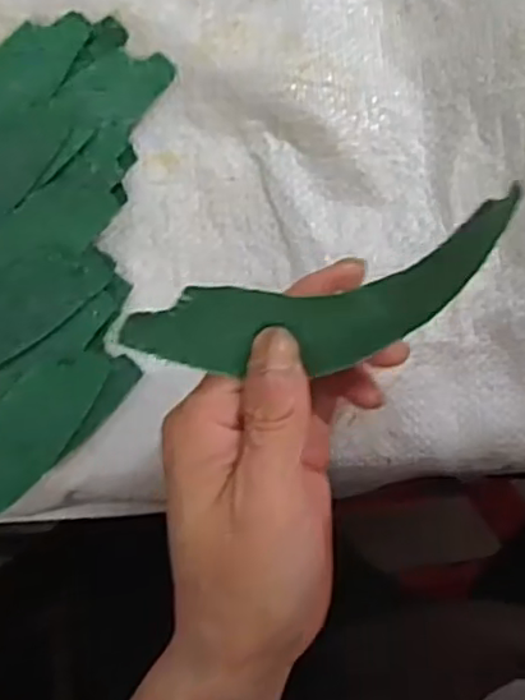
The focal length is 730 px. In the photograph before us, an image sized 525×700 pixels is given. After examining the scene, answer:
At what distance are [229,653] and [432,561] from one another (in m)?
0.66

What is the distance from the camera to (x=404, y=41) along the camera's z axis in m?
0.32

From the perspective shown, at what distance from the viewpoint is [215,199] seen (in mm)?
324

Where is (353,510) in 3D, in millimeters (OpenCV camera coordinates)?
(108, 176, 845)

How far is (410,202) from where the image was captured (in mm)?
318

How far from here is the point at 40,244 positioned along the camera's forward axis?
308mm

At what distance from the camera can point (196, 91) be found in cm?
32.0

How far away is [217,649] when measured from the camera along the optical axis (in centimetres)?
23.0

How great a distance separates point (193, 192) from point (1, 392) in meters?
0.11

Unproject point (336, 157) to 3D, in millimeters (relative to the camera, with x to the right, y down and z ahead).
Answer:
(34, -86, 316)

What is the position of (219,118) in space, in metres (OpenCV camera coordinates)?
(-0.017, -0.104, 0.321)

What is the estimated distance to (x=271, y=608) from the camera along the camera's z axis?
0.736ft

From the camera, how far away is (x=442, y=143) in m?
0.32

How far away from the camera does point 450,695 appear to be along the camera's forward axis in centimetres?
36.1

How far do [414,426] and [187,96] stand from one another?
17.4 cm
